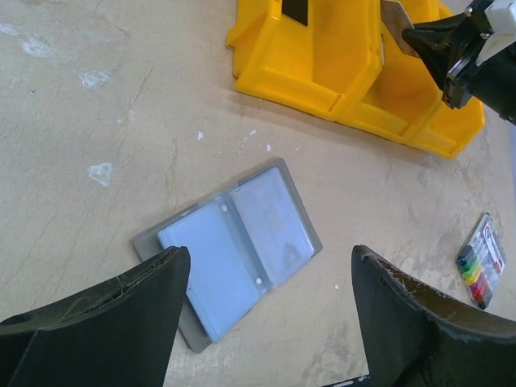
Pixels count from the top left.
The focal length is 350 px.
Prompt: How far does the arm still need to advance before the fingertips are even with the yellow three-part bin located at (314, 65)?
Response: 11.3 inches

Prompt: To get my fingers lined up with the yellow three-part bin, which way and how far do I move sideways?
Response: right: 1.5 inches

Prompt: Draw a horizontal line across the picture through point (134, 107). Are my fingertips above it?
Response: no

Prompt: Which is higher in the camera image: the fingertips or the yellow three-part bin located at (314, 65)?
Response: the yellow three-part bin located at (314, 65)

